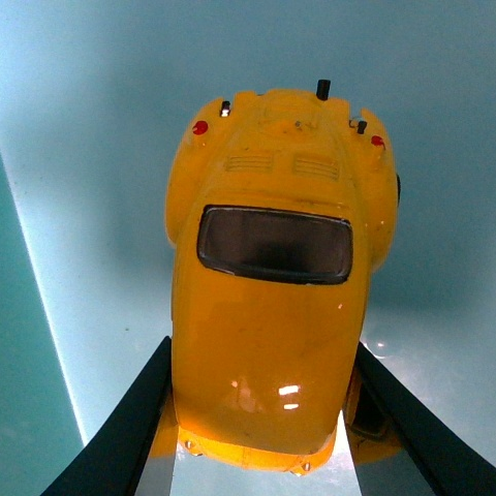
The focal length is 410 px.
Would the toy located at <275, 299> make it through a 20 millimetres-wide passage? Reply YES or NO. NO
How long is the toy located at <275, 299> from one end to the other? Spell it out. eighty millimetres
